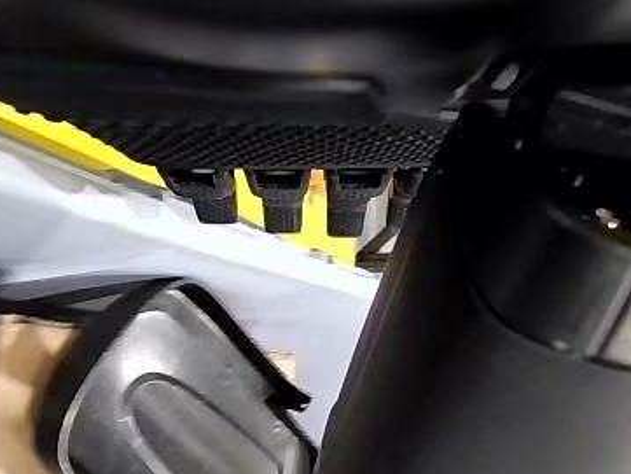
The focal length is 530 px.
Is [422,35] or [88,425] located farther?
[88,425]

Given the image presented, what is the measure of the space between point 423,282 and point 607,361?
0.02 meters

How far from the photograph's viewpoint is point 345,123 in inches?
2.76

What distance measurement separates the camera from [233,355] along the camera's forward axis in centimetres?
39.3

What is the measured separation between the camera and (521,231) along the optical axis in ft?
0.20

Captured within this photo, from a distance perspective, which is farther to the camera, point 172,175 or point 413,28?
point 172,175

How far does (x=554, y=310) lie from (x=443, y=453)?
0.03 m

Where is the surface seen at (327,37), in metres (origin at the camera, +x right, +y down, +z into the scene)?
(0.001, -0.019, 0.053)

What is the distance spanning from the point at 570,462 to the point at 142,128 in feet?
0.26

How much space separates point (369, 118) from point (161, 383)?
31.7 cm

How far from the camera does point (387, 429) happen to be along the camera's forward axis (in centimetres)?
7.8

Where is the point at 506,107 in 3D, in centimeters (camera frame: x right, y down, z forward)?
(2.4, -1.6, 6.8)

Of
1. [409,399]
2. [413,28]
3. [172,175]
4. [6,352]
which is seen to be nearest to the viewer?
[413,28]

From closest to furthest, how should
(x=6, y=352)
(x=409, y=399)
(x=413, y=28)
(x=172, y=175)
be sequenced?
(x=413, y=28) < (x=409, y=399) < (x=172, y=175) < (x=6, y=352)

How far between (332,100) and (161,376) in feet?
1.05

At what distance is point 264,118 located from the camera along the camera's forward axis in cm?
6.9

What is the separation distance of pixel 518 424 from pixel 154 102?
0.06 m

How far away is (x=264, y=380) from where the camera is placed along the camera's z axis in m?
0.42

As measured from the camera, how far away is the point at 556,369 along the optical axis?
0.06 meters

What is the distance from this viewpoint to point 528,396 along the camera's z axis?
0.212ft

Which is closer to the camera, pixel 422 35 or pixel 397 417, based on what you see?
pixel 422 35

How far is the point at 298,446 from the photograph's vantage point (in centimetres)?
45.6

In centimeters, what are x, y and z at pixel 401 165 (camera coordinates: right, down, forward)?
(1.7, -1.4, 10.3)
